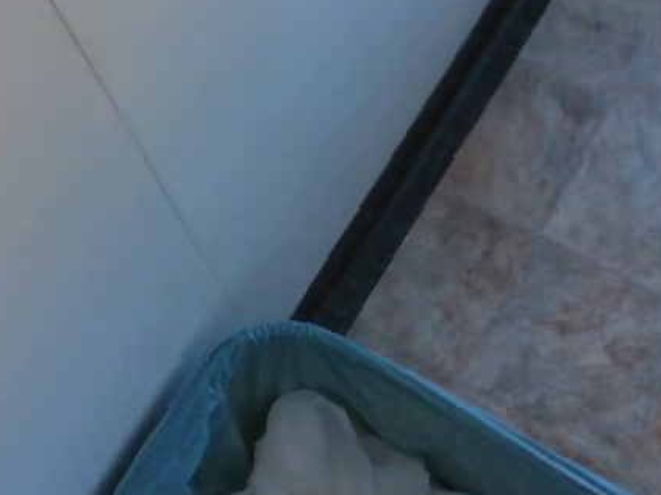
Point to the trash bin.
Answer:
(274, 375)

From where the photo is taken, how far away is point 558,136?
1.15 m

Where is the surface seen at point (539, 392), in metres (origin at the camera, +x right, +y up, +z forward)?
(0.233, -0.162, 1.050)

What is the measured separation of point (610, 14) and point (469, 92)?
22.2 cm

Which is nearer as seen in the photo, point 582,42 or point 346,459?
point 346,459

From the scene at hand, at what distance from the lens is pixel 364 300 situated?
1.08 meters

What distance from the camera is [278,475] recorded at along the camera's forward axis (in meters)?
0.78

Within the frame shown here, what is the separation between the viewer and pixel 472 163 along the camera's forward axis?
3.742ft

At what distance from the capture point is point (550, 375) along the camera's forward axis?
1.06 meters

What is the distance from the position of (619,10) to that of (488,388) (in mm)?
527

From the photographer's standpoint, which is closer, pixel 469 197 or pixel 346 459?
pixel 346 459

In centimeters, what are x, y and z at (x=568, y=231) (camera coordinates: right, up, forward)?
(28.0, 1.9, 111.2)

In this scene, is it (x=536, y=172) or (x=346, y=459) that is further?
(x=536, y=172)

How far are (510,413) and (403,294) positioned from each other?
177mm

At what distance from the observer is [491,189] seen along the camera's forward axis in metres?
1.13

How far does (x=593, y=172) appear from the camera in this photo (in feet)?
3.73

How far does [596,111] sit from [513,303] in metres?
0.27

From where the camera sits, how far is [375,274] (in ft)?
3.57
